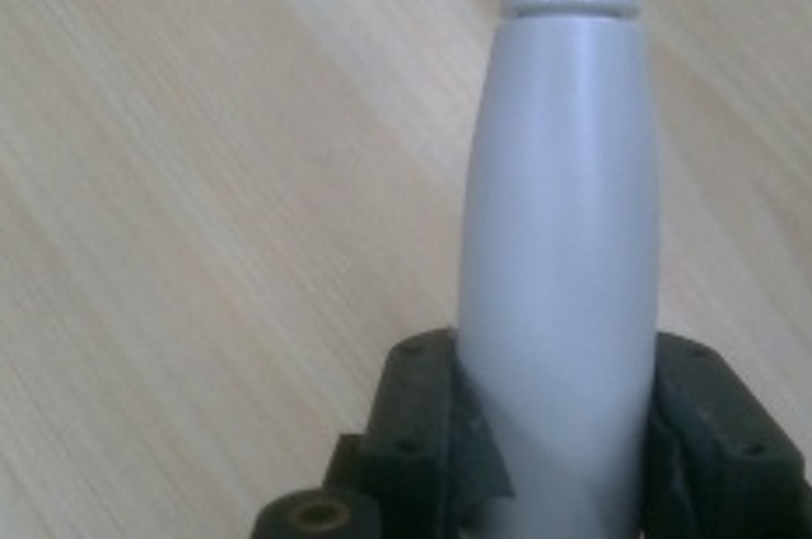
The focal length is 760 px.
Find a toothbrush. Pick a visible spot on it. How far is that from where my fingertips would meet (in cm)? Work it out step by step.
Where the fingertips would meet: at (534, 383), depth ≈ 11.2 cm
Toothbrush: at (554, 337), depth ≈ 8.5 cm
Forward = object depth - fingertip depth = 8.5 - 11.2 = -2.7 cm
Right of the fingertips ≈ 0.0 cm
Down from the fingertips ≈ -0.7 cm
Straight-line distance = √(forward² + right² + down²) = √((-2.7)² + 0.0² + (-0.7)²) = 2.8 cm
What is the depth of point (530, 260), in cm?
8.5
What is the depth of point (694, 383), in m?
0.088
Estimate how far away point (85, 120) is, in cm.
18.7
